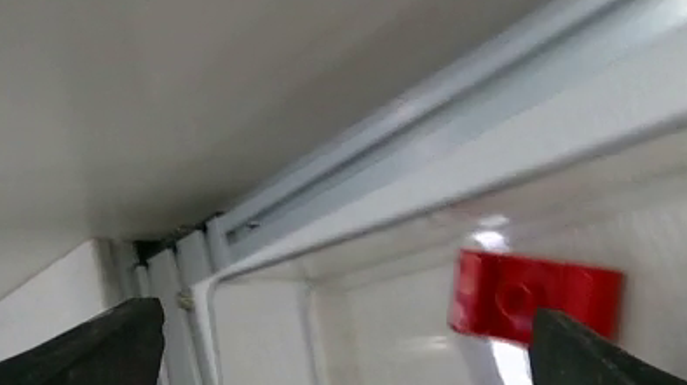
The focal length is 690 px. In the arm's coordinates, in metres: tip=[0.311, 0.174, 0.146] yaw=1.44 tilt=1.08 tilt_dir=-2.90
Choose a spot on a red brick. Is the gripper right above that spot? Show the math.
Red brick: pixel (536, 295)
Where the gripper would land: (551, 314)
Error right in the picture ≈ 0.003 m
Error up in the picture ≈ 0.007 m
Picture right, in the arm's axes = (cos(yaw), sin(yaw)) = (cos(1.44), sin(1.44)) = (0.130, 0.991)
Picture up, in the arm's axes = (-sin(yaw), cos(yaw)) = (-0.991, 0.130)
Move = error right * picture right + error up * picture up = 0.003 * (0.130, 0.991) + 0.007 * (-0.991, 0.130) = (-0.007, 0.004) m
New position = tip + move = (0.311, 0.174) + (-0.007, 0.004) = (0.304, 0.178) m
Distance to move = sqrt((-0.007)^2 + 0.004^2) = 0.008 m
Lined up (within 0.02 m)? 0.008 < 0.02, so yes
